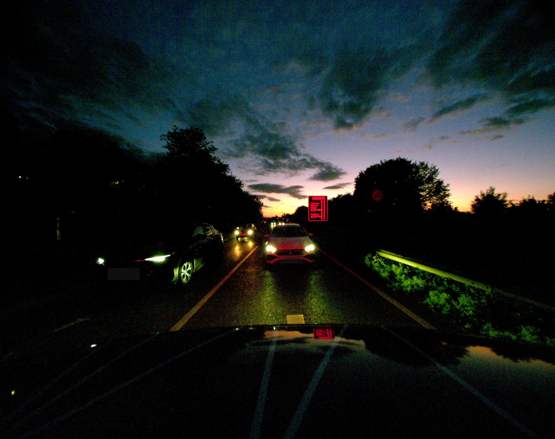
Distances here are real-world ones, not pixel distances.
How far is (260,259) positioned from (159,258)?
16.7 ft

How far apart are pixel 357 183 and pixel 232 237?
28.1m

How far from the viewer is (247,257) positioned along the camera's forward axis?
9.62 metres

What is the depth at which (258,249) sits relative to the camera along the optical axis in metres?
12.2

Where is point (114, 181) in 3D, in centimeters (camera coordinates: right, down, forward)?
(-3366, -776, 4189)

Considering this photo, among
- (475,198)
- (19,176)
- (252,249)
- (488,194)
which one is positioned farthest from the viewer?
(475,198)

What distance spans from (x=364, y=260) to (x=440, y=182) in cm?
2989

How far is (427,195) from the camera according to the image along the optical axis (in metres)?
26.8

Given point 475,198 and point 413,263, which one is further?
point 475,198

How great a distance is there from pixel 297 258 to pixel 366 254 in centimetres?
246

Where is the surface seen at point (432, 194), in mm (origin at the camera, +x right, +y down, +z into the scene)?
(21340, -3502, 27670)

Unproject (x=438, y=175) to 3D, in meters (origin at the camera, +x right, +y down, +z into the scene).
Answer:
(23.30, -6.42, 29.21)

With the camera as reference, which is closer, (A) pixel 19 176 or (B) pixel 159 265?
(B) pixel 159 265

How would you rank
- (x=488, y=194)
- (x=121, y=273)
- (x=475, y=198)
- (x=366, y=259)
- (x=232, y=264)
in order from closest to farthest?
1. (x=121, y=273)
2. (x=366, y=259)
3. (x=232, y=264)
4. (x=488, y=194)
5. (x=475, y=198)

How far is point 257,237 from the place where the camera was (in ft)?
72.4

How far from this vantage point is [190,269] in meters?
5.33

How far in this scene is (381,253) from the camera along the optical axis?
5.84 m

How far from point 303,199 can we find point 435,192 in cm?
1797

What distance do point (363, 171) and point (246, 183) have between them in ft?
116

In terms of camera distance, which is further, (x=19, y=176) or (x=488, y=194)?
(x=488, y=194)

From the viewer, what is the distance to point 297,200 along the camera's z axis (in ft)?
86.2

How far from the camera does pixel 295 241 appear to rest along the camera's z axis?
7624 millimetres

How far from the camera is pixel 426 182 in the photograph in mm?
27637
